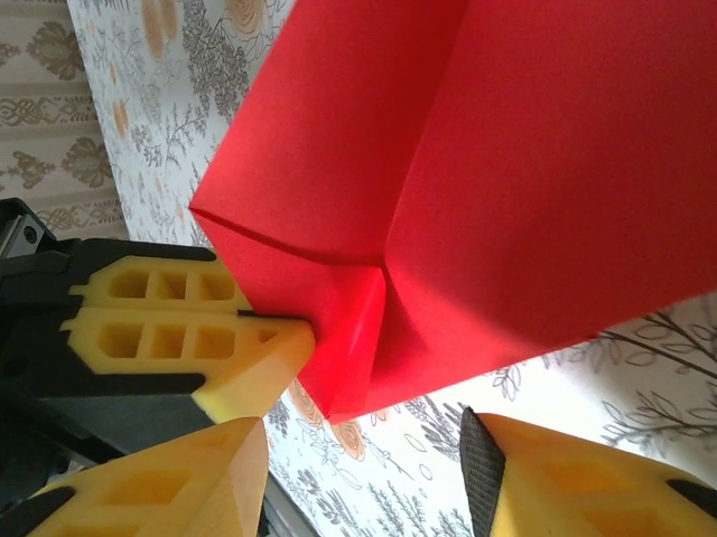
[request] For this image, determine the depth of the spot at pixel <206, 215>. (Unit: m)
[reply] 0.094 m
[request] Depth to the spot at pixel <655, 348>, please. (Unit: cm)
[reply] 8.3 cm
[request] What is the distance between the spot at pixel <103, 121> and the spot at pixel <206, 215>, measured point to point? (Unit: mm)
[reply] 562 mm
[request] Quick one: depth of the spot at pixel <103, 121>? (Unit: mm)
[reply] 542 mm
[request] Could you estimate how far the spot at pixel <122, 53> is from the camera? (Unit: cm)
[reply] 37.0 cm
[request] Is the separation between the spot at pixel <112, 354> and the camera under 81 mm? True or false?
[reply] false
